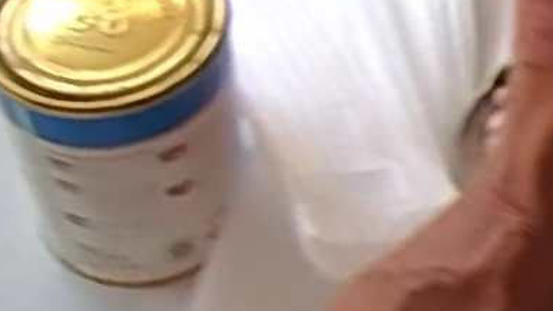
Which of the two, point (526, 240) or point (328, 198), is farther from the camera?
point (328, 198)

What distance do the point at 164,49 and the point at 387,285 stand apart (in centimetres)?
16.0

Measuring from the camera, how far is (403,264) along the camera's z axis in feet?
1.159

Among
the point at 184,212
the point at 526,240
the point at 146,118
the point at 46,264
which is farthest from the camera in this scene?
the point at 46,264

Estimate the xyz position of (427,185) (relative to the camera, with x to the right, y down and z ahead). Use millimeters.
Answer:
(67, 13, 485)

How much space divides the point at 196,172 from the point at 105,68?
6.6cm

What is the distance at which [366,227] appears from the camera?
45.6cm

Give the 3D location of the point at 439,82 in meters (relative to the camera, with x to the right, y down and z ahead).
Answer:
(0.088, -0.039, 0.588)

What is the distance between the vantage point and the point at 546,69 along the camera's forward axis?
32.1 cm

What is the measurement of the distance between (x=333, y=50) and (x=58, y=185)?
0.161 metres

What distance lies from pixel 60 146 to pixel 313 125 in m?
0.118

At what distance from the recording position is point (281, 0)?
1.967 feet

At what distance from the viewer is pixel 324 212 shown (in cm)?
45.3

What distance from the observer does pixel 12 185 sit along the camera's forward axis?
562 mm

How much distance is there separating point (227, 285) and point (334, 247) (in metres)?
0.057

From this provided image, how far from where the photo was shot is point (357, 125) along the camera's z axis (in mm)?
515

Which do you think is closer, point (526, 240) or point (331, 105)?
point (526, 240)

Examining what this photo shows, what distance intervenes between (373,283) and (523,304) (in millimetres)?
48

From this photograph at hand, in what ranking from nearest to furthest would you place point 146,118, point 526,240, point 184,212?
point 526,240
point 146,118
point 184,212

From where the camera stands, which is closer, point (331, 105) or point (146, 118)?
point (146, 118)

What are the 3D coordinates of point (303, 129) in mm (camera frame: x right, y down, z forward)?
(12, -12, 506)

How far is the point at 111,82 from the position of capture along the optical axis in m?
0.449

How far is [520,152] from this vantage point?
33.3 centimetres
